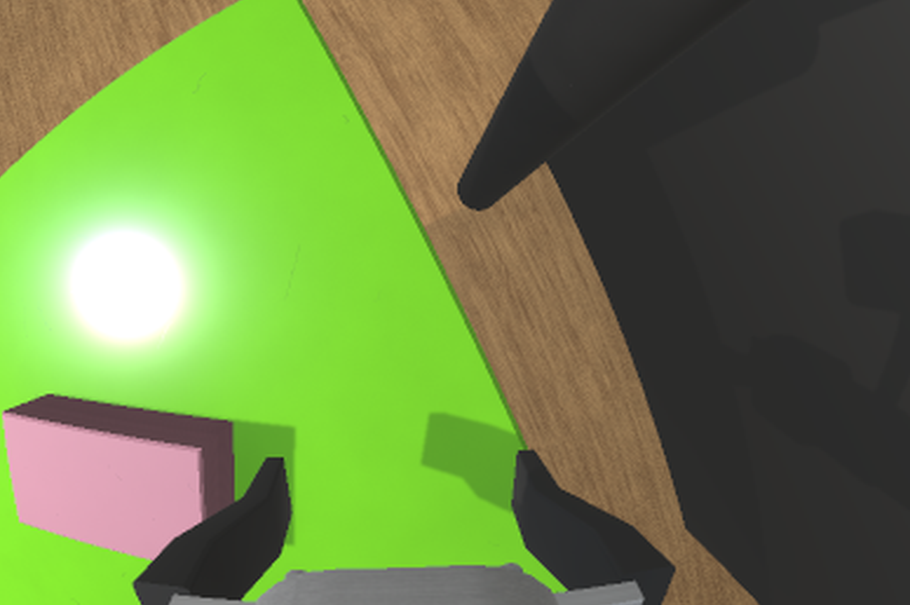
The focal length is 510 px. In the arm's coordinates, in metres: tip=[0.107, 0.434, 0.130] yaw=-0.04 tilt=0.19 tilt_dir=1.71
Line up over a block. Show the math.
Block: pixel (116, 472)
Going straight down, the gripper lands at: (404, 428)
Gap right in the image ≈ -0.105 m
Gap up in the image ≈ -0.007 m
Image right, in the arm's axes = (cos(yaw), sin(yaw)) = (cos(-0.04), sin(-0.04)) = (0.999, -0.040)
Image up, in the arm's axes = (-sin(yaw), cos(yaw)) = (0.040, 0.999)
Move = gap right × image right + gap up × image up = -0.105 × (0.999, -0.040) + (-0.007) × (0.040, 0.999) = (-0.105, -0.003) m
Goal = tip + move = (0.107, 0.434) + (-0.105, -0.003) = (0.002, 0.431) m
Length of the move = √((-0.105)² + (-0.003)²) = 0.105 m
Lined up to begin with (within 0.02 m)? 0.105 ≥ 0.02, so no
